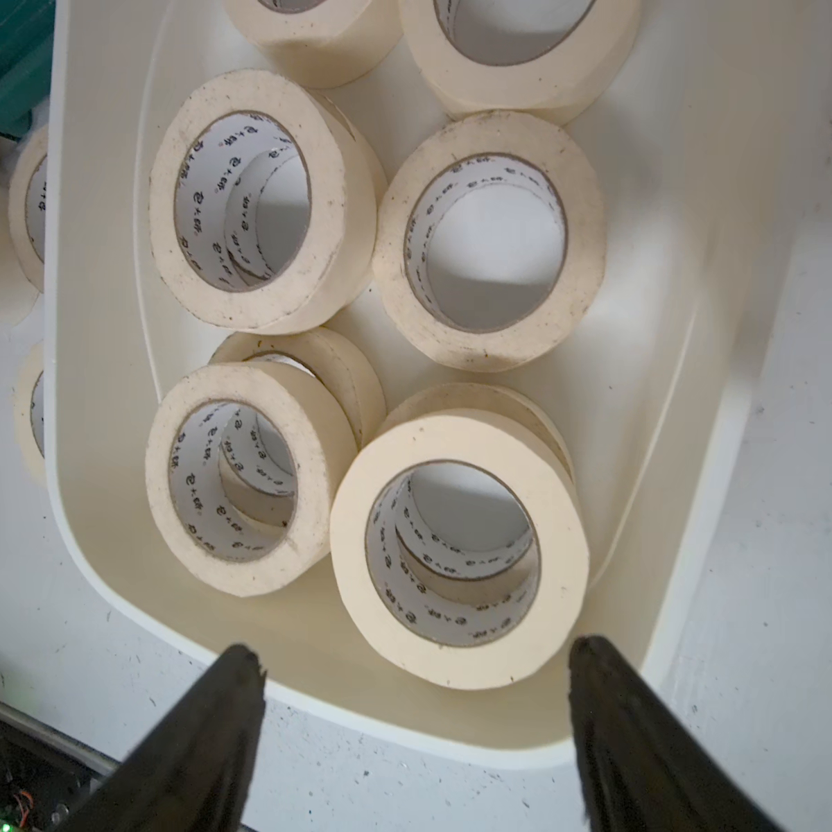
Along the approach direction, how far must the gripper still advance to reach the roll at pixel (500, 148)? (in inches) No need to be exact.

8 in or so.

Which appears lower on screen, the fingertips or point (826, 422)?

The fingertips are lower in the image.

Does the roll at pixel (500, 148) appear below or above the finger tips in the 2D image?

The roll at pixel (500, 148) appears above the finger tips in the 2D image.

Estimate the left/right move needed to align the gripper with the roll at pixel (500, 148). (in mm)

45 mm to the right.

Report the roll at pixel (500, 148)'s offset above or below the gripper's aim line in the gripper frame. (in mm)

It's 92 mm up.

